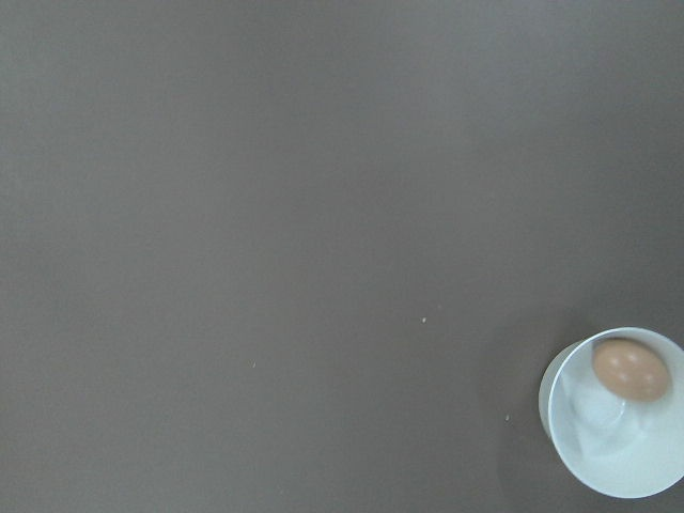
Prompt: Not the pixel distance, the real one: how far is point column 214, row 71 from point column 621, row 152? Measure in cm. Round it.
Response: 35 centimetres.

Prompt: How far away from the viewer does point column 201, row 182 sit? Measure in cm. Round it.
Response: 40 centimetres.

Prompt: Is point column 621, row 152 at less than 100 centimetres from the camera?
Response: Yes.

